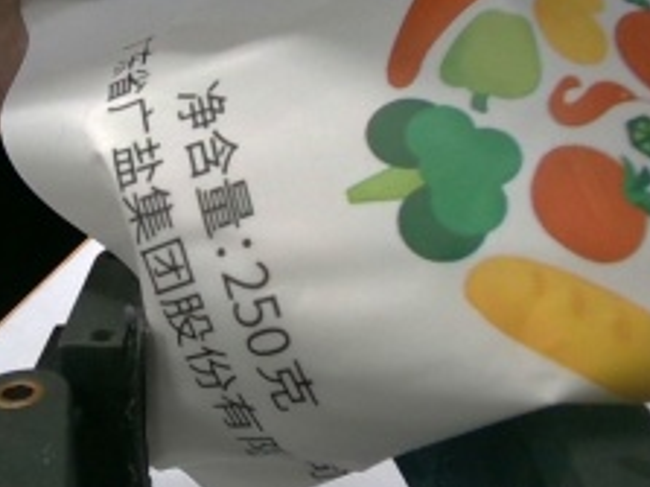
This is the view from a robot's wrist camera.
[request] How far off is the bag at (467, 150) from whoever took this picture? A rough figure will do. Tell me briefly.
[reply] Estimated at 70 mm.
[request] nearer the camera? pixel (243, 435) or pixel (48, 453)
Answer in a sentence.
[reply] Pixel (48, 453) sits closer.
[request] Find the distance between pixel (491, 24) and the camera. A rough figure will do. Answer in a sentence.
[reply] I'd say 72 mm.
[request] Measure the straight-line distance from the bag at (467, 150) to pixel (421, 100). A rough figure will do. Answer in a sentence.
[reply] It's about 7 mm.
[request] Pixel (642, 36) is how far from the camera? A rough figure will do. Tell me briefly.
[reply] Depth: 74 mm.
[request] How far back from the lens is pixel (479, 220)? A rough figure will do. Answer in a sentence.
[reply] It's about 69 mm away.
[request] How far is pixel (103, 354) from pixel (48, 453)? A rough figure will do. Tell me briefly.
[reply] Around 18 mm, point to point.
